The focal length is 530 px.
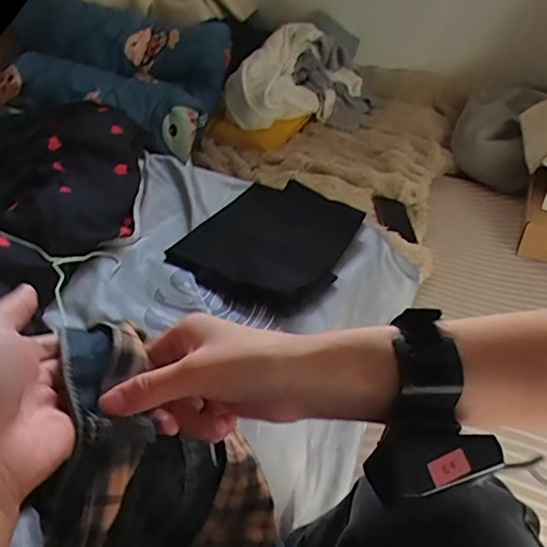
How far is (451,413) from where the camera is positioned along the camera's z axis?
0.286m

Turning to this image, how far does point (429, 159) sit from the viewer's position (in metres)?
1.344

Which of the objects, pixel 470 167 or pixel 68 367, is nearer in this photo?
pixel 68 367

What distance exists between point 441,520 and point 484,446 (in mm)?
91

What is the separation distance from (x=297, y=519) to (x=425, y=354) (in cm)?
51.8

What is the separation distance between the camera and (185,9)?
1.538m

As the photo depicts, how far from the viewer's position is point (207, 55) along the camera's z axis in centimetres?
139.2

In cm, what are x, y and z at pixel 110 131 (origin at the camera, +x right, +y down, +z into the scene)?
(-33.6, -29.3, 108.5)

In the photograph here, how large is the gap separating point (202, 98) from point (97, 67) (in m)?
0.286

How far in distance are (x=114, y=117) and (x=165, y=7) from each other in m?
0.554

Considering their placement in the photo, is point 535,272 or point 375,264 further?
point 535,272

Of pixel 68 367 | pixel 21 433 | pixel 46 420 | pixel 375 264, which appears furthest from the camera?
pixel 375 264

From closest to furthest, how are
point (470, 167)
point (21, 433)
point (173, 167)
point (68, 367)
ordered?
point (21, 433) → point (68, 367) → point (173, 167) → point (470, 167)

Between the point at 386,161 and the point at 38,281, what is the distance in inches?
35.27

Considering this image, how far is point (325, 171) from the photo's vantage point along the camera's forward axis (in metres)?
1.219

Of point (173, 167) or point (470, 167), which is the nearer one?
point (173, 167)

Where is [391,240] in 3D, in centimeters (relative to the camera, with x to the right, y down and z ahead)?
(24.0, -6.7, 107.0)

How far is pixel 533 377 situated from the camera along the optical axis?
286 millimetres

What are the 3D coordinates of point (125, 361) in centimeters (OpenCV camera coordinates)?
(-8.2, 4.9, 29.3)

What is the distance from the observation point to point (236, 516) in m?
0.365

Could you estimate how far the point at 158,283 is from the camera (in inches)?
31.25

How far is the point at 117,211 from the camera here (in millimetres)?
933

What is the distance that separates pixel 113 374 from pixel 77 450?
0.146 feet
